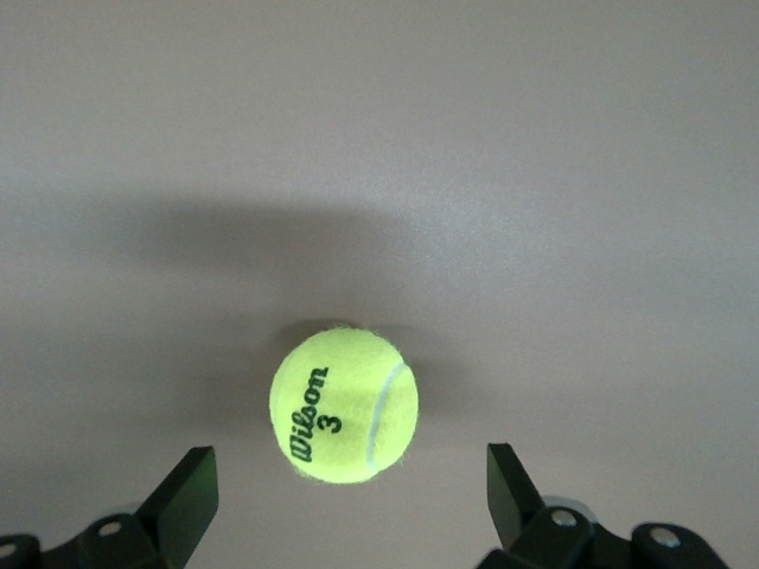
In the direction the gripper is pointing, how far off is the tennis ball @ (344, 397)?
2.6 cm

